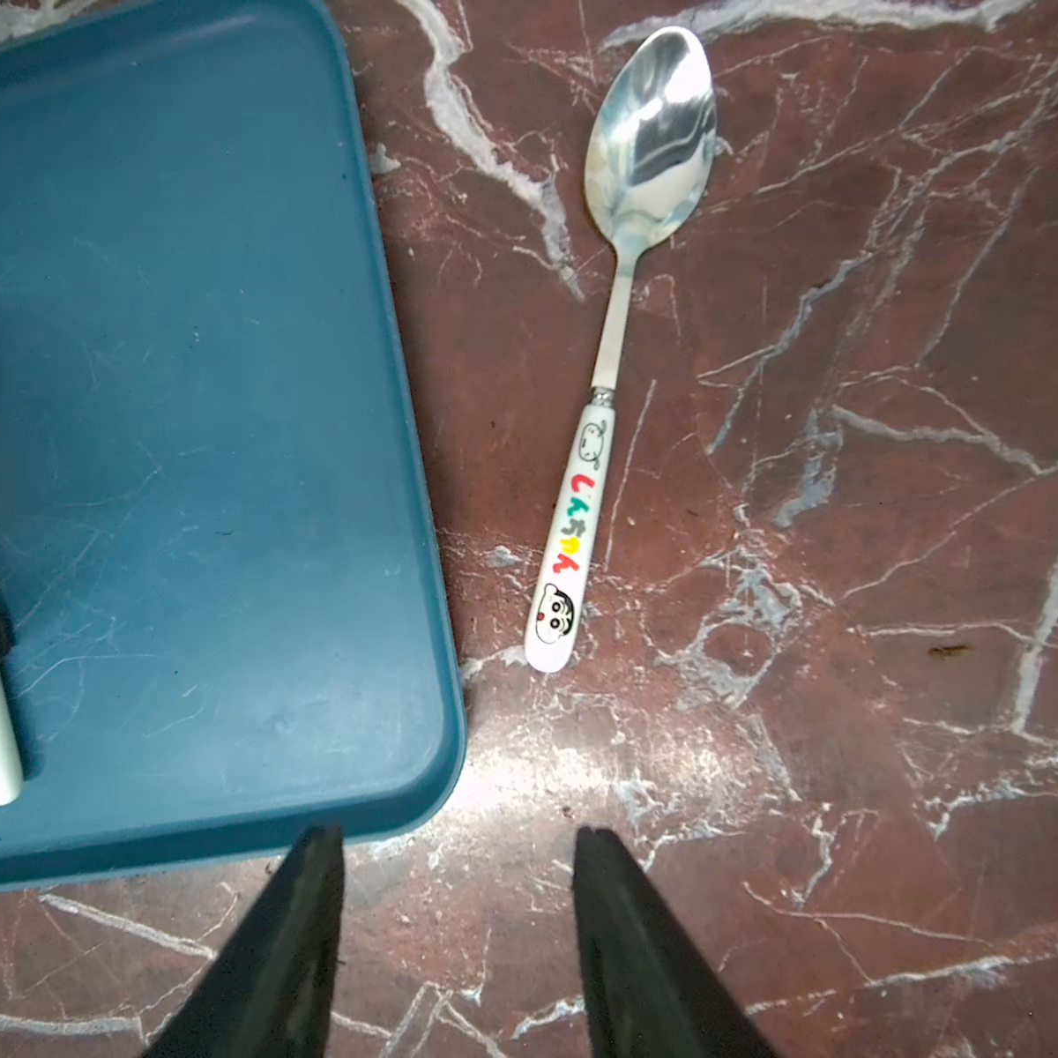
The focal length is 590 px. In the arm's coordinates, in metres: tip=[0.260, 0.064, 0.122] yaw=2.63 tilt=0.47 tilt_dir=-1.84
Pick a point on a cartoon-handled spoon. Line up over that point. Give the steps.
Cartoon-handled spoon: at (575, 511)
Spot straight below the gripper: (496, 675)
Offset right in the image ~ 0.026 m
Offset up in the image ~ 0.052 m
Image right, in the arm's axes = (cos(yaw), sin(yaw)) = (cos(2.63), sin(2.63)) = (-0.872, 0.490)
Image up, in the arm's axes = (-sin(yaw), cos(yaw)) = (-0.490, -0.872)
Move = offset right * image right + offset up * image up = 0.026 * (-0.872, 0.490) + 0.052 * (-0.490, -0.872) = (-0.048, -0.033) m
New position = tip + move = (0.260, 0.064) + (-0.048, -0.033) = (0.212, 0.031) m
Distance to move = sqrt((-0.048)**2 + (-0.033)**2) = 0.058 m
Already lined up (within 0.02 m)? 0.058 >= 0.02, so no
